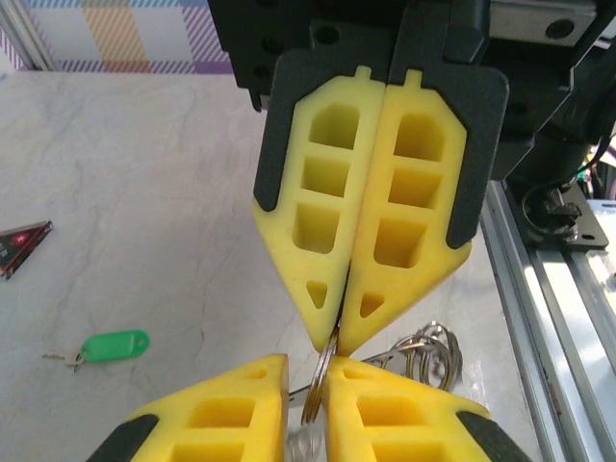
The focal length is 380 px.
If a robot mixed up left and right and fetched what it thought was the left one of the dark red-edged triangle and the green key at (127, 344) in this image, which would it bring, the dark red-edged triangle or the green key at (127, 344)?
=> the green key
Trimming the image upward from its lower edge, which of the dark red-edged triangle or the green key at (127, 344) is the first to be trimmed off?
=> the green key
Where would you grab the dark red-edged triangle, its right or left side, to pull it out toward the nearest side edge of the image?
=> left
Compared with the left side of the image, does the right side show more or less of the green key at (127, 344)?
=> less
